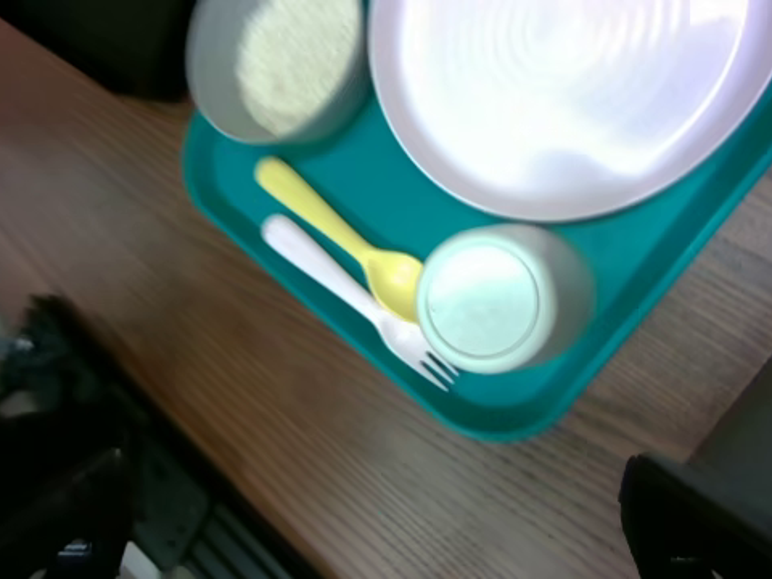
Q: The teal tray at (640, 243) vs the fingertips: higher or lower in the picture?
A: The teal tray at (640, 243) is higher in the picture.
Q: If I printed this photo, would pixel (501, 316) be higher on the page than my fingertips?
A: Yes.
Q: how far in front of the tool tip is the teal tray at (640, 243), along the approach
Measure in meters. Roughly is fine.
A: Approximately 0.17 m.
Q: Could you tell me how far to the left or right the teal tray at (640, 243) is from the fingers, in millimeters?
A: 129 mm to the right, approximately.
